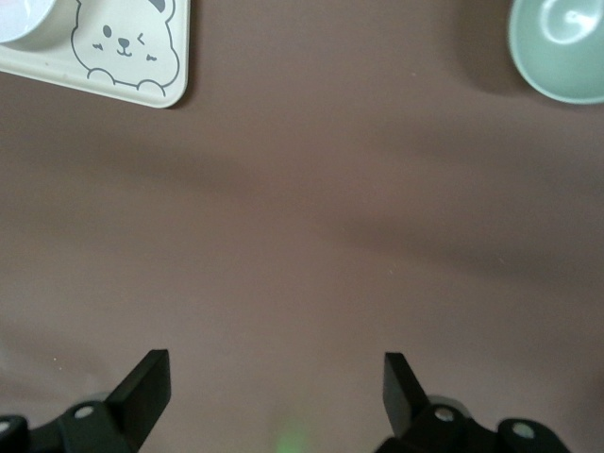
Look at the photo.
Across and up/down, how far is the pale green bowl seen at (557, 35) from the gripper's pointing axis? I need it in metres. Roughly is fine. Right: 0.22 m, then up: 0.20 m.
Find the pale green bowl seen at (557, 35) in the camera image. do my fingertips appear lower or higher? Lower.
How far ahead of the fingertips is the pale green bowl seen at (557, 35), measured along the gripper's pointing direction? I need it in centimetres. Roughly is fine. 15 cm.
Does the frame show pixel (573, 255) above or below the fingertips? Above.
